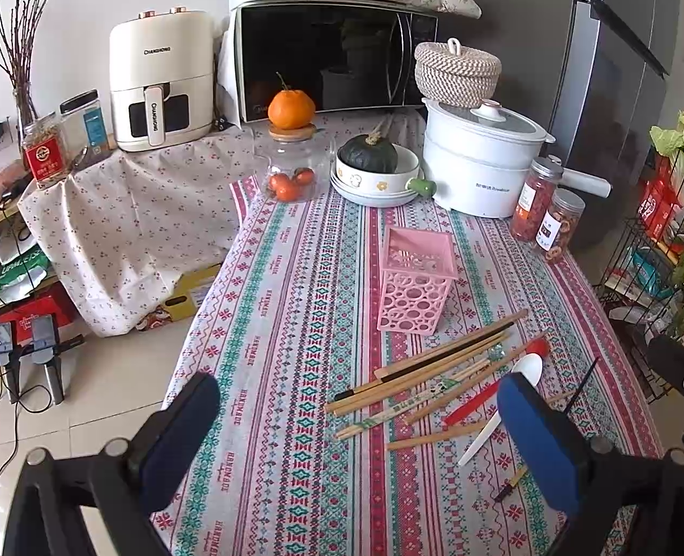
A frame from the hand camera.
<question>What distance separates the spot at (334, 135) from the camera?</question>
<answer>It's roughly 28.2 inches from the lens.</answer>
<question>The striped tablecloth at (284, 332) is less than 40 inches from camera, true? Yes or no?</question>
<answer>yes</answer>
<question>Report the depth value at the spot at (258, 372).</question>
<answer>13.1 inches.</answer>
<question>is the spot at (559, 170) closer than 7 inches to the camera
Yes or no?</question>
<answer>no</answer>
